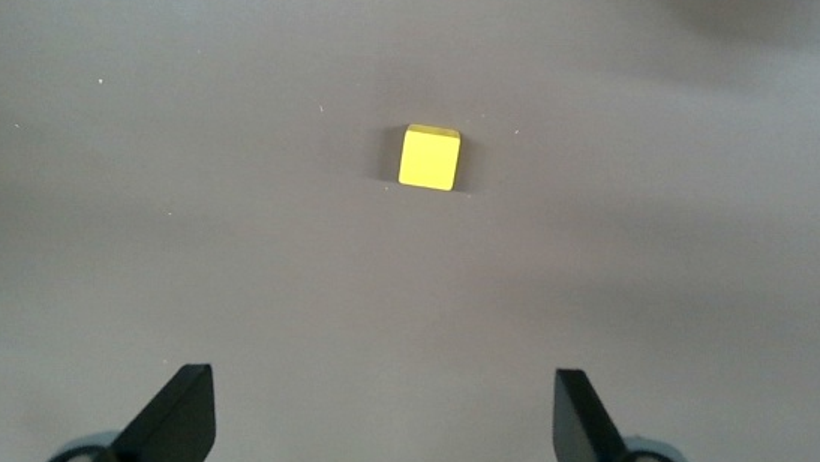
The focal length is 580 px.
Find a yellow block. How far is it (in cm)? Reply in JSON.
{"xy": [429, 155], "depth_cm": 51.8}
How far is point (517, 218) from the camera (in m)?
0.580
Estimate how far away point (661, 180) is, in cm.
56.6
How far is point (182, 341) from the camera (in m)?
0.624
